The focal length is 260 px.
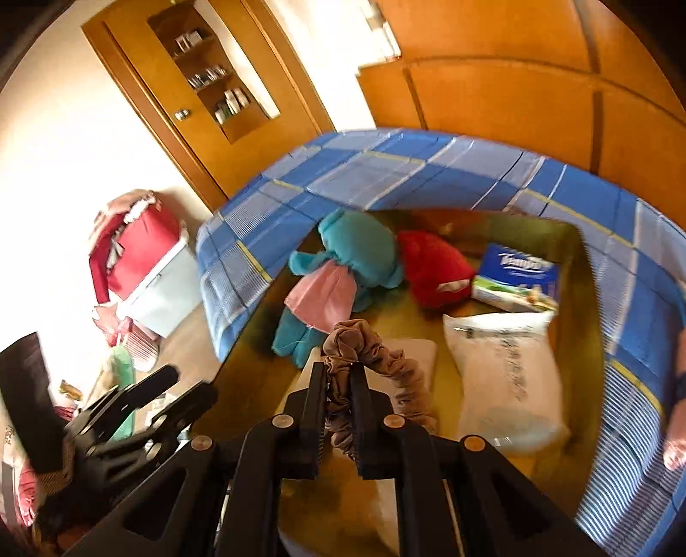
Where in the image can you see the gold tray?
(588, 300)

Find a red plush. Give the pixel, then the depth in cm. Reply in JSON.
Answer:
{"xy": [433, 265], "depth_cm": 20.9}

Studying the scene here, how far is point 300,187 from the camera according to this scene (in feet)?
1.618

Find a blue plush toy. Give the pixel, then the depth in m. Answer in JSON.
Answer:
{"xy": [359, 252], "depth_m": 0.222}

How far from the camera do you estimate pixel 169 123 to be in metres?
1.015

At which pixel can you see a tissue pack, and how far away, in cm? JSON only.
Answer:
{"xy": [518, 274], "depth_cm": 17.2}

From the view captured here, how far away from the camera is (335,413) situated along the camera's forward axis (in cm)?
11.0

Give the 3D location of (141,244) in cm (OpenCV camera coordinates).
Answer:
(-95.0, -26.7, 100.3)

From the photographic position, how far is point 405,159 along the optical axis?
0.409m

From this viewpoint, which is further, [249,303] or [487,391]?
[249,303]

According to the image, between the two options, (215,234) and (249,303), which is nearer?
(249,303)

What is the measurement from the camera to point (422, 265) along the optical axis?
215 mm

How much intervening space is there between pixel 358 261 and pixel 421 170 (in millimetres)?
251

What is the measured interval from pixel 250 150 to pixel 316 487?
170.5 centimetres

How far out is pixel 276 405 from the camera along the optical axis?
0.742 ft

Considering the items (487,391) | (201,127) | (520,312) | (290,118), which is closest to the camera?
(487,391)

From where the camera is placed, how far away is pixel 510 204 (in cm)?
25.1

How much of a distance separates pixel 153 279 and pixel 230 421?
4.129 feet

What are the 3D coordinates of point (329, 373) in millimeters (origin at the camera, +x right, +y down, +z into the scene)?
(-3, 32, 112)

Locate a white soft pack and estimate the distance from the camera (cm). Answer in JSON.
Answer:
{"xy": [501, 369], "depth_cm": 14.6}

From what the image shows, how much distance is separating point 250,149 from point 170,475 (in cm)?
172.6

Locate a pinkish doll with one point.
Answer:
(676, 429)

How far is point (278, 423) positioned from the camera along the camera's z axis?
0.256ft
